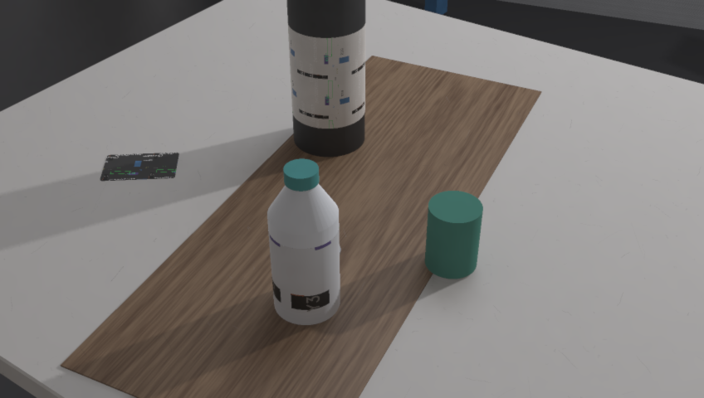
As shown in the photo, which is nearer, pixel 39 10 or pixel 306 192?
pixel 306 192

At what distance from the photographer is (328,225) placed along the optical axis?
720 mm

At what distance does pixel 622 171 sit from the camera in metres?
0.981

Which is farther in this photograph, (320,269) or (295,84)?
(295,84)

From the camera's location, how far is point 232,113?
109.0 centimetres

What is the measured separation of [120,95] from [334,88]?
34.2 cm

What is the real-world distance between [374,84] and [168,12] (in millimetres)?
2485

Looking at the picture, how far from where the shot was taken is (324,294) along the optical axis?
2.493 ft

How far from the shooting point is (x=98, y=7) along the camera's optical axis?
3.461 m

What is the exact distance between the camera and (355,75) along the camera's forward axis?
953 millimetres

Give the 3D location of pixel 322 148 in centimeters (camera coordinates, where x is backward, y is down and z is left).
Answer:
(-99.6, -6.0, 3.5)

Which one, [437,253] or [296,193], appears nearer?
[296,193]

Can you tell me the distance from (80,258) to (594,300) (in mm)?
514

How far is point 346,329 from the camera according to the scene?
2.528 ft

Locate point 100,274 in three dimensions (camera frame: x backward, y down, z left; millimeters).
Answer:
(-836, 75, 251)

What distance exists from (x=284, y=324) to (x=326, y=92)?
11.67 inches

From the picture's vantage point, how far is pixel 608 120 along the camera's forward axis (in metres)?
1.073
